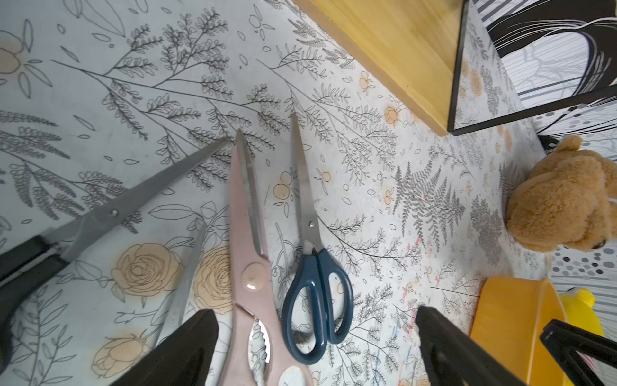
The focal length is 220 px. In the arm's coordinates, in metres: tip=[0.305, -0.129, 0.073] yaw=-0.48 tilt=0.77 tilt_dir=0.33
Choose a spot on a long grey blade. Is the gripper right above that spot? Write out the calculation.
Long grey blade: pixel (247, 168)
Spot straight below the gripper: (264, 281)
Offset right in the image ≈ -0.011 m
Offset up in the image ≈ 0.070 m
Image right, in the arm's axes = (cos(yaw), sin(yaw)) = (cos(-0.48), sin(-0.48)) = (0.887, -0.462)
Image up, in the arm's axes = (-sin(yaw), cos(yaw)) = (0.462, 0.887)
Move = offset right × image right + offset up × image up = -0.011 × (0.887, -0.462) + 0.070 × (0.462, 0.887) = (0.023, 0.067) m
Target = tip + move = (0.305, -0.129) + (0.023, 0.067) = (0.328, -0.062) m
Length of the move = √(0.023² + 0.067²) = 0.071 m
Lined up (within 0.02 m)? 0.071 ≥ 0.02, so no
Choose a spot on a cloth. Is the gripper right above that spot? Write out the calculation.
Cloth: pixel (127, 82)
Spot straight below the gripper: (264, 281)
Offset right in the image ≈ -0.074 m
Offset up in the image ≈ 0.107 m
Image right, in the arm's axes = (cos(yaw), sin(yaw)) = (cos(-0.48), sin(-0.48)) = (0.887, -0.462)
Image up, in the arm's axes = (-sin(yaw), cos(yaw)) = (0.462, 0.887)
Move = offset right × image right + offset up × image up = -0.074 × (0.887, -0.462) + 0.107 × (0.462, 0.887) = (-0.016, 0.129) m
Target = tip + move = (0.305, -0.129) + (-0.016, 0.129) = (0.289, 0.000) m
Length of the move = √((-0.016)² + 0.129²) = 0.130 m
Lined up (within 0.02 m)? 0.130 ≥ 0.02, so no
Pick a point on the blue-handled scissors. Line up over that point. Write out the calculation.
Blue-handled scissors: pixel (316, 267)
Spot straight below the gripper: (264, 281)
Offset right in the image ≈ 0.038 m
Offset up in the image ≈ 0.004 m
Image right, in the arm's axes = (cos(yaw), sin(yaw)) = (cos(-0.48), sin(-0.48)) = (0.887, -0.462)
Image up, in the arm's axes = (-sin(yaw), cos(yaw)) = (0.462, 0.887)
Move = offset right × image right + offset up × image up = 0.038 × (0.887, -0.462) + 0.004 × (0.462, 0.887) = (0.036, -0.014) m
Target = tip + move = (0.305, -0.129) + (0.036, -0.014) = (0.341, -0.143) m
Length of the move = √(0.036² + (-0.014)²) = 0.039 m
Lined up already (within 0.02 m)? 0.039 ≥ 0.02, so no
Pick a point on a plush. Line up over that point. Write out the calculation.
Plush: pixel (560, 211)
Spot straight below the gripper: (264, 281)
Offset right in the image ≈ 0.429 m
Offset up in the image ≈ 0.038 m
Image right, in the arm's axes = (cos(yaw), sin(yaw)) = (cos(-0.48), sin(-0.48)) = (0.887, -0.462)
Image up, in the arm's axes = (-sin(yaw), cos(yaw)) = (0.462, 0.887)
Move = offset right × image right + offset up × image up = 0.429 × (0.887, -0.462) + 0.038 × (0.462, 0.887) = (0.398, -0.164) m
Target = tip + move = (0.305, -0.129) + (0.398, -0.164) = (0.703, -0.293) m
Length of the move = √(0.398² + (-0.164)²) = 0.430 m
Lined up already (within 0.02 m)? 0.430 ≥ 0.02, so no
